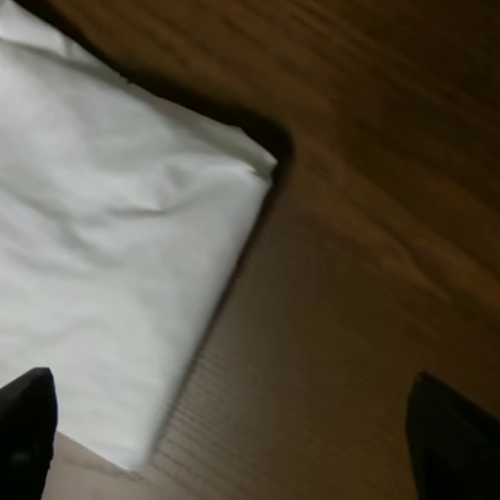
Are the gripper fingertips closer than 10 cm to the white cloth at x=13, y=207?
No.
